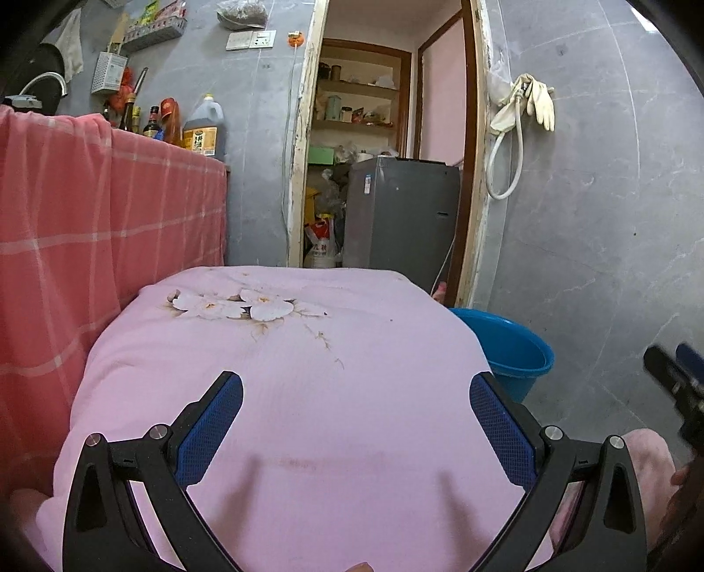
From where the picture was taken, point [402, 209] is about 49.8in away.
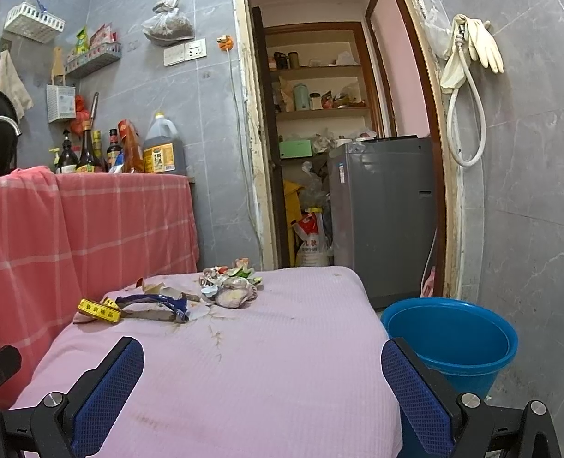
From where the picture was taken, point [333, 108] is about 81.4in away.
